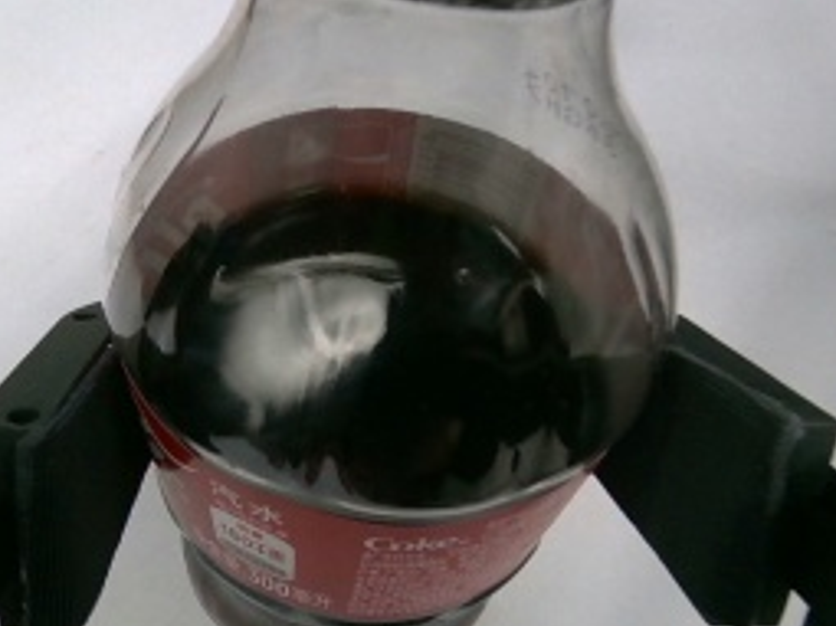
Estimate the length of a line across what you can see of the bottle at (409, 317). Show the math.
Real size ≈ 6.7 cm
Endpoints: (109, 317), (670, 317)
Size in the image = 670 - 109 = 561 px
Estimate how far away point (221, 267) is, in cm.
7.2
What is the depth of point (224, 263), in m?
0.072
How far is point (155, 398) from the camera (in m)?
0.078
